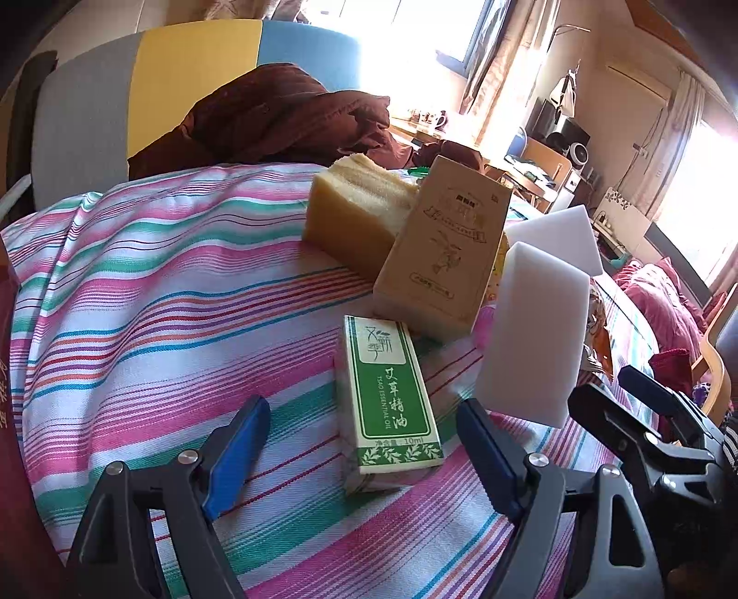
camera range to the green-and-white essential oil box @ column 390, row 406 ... 0.098 m
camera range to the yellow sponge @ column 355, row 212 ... 0.173 m
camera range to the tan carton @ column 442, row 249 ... 0.133 m
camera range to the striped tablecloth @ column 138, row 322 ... 0.113 m
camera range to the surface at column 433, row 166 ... 0.142 m
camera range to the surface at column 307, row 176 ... 0.302 m
